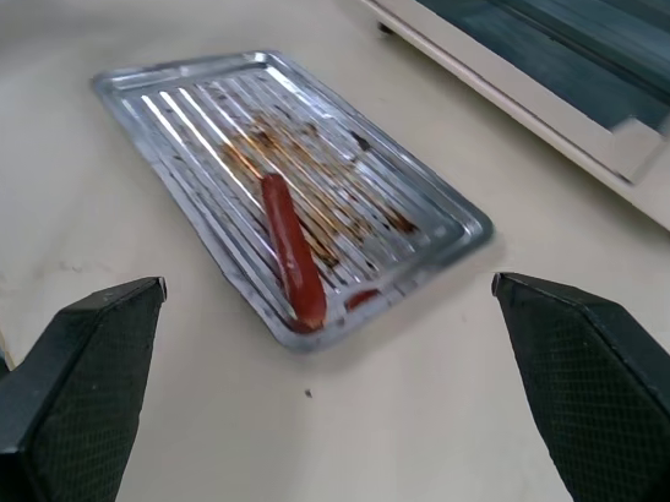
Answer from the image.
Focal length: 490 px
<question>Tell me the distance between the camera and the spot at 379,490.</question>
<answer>About 180 millimetres from the camera.</answer>
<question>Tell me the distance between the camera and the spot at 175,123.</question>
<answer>About 306 millimetres from the camera.</answer>
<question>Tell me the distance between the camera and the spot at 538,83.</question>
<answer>About 313 millimetres from the camera.</answer>
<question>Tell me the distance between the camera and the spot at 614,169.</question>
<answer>About 296 millimetres from the camera.</answer>
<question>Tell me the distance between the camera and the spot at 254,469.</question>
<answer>About 181 millimetres from the camera.</answer>
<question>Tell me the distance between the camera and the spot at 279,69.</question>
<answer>About 374 millimetres from the camera.</answer>
